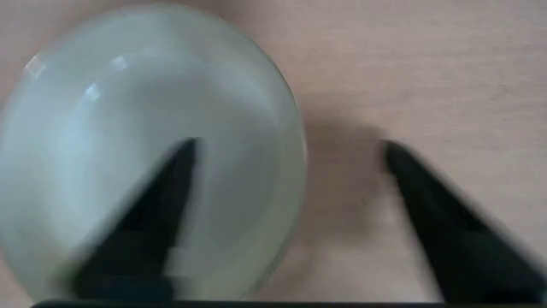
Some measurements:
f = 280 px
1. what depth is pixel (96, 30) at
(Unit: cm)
That's 13.9 centimetres.
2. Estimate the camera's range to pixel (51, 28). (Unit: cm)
Approximately 15.5 centimetres.
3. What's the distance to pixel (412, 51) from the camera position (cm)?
I'd say 13.4 centimetres.
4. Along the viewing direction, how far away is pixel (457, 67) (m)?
Maybe 0.133 metres.
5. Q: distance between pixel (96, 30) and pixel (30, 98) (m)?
0.050 metres
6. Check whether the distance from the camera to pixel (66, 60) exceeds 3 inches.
Yep.
